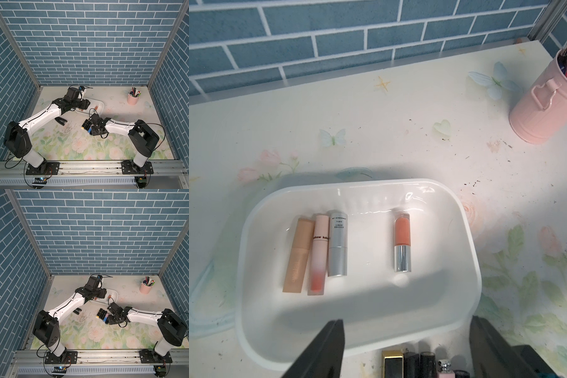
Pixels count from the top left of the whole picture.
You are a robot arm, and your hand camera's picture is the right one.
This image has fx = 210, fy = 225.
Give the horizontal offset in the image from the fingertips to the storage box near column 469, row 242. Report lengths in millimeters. right: 76 millimeters
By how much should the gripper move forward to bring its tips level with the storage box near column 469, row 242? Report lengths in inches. about 5.7 inches
